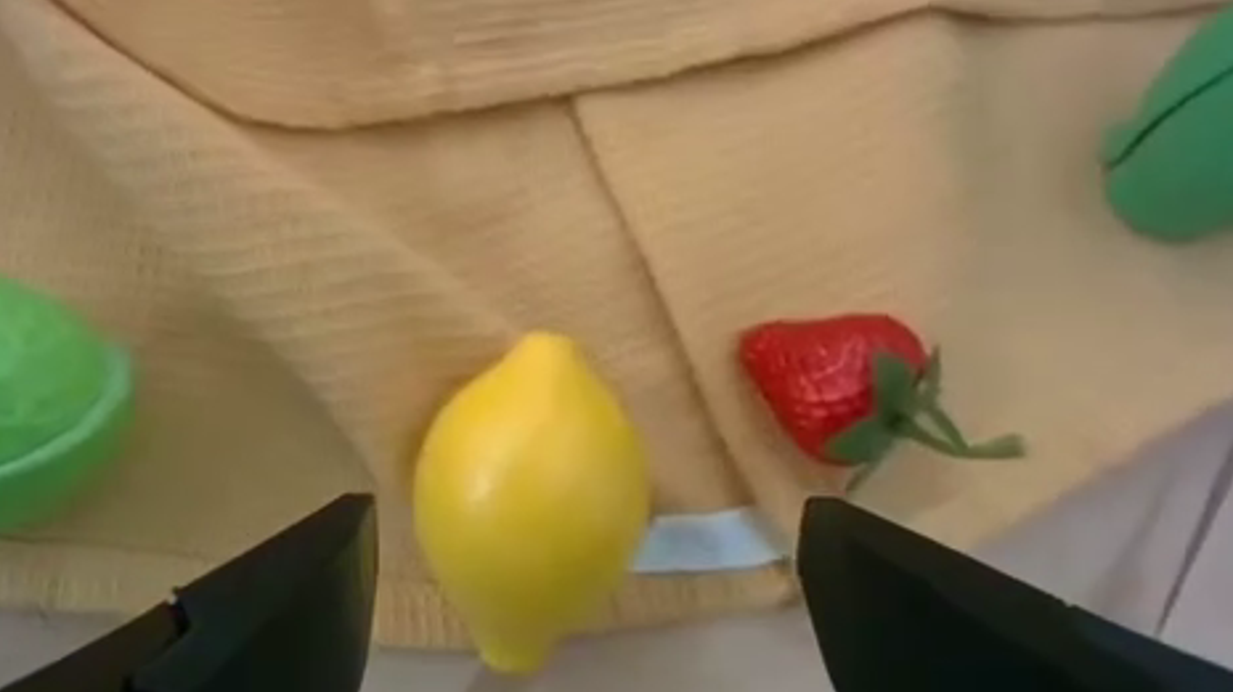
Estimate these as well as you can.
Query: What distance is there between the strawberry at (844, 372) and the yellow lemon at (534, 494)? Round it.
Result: approx. 0.07 m
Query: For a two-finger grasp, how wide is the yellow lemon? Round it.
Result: approx. 0.05 m
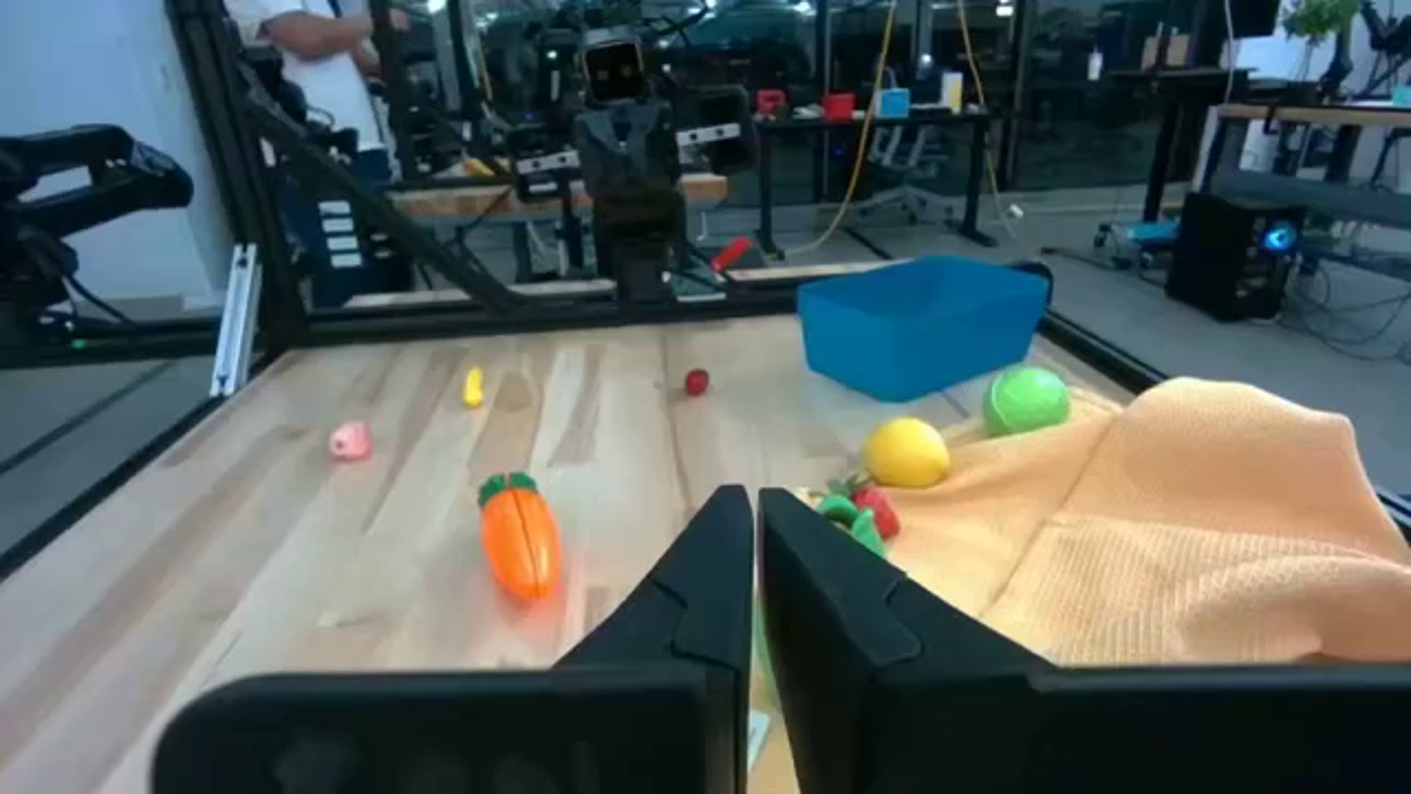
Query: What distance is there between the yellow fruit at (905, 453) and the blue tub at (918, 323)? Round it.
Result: approx. 0.14 m
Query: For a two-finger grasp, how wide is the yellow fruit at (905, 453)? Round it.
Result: approx. 0.05 m
